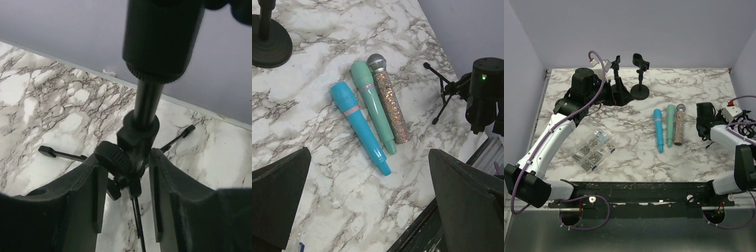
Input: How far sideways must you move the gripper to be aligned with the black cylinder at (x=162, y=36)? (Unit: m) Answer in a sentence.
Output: To line the gripper up with the black cylinder at (x=162, y=36), it needs to move 0.015 m right.
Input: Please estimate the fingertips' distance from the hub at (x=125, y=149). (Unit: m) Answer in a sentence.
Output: Measured at the fingertips, my distance to the hub at (x=125, y=149) is 0.023 m.
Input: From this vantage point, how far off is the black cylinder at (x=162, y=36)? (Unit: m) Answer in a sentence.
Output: From the viewpoint of this photo, the black cylinder at (x=162, y=36) is 0.078 m away.
